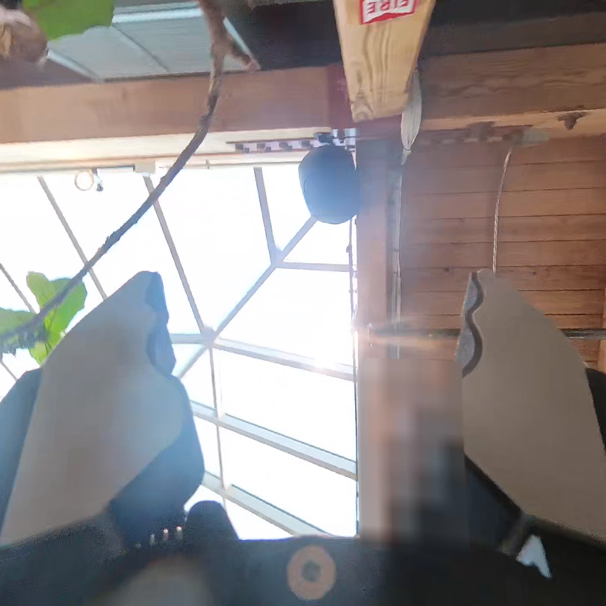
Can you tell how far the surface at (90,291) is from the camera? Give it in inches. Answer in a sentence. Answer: From the lens, the surface at (90,291) is about 154.3 in away.
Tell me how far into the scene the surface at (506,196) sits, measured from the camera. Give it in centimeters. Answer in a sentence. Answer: The surface at (506,196) sits 202.5 cm from the camera.
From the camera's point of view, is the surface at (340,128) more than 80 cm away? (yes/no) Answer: yes
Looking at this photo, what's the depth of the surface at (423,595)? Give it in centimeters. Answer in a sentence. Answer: The z-distance from the camera to the surface at (423,595) is 4.8 cm.
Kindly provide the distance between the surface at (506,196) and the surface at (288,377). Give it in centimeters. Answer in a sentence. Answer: Measured point to point, the surface at (506,196) and the surface at (288,377) are 239.6 cm apart.
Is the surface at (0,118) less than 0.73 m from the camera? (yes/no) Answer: no
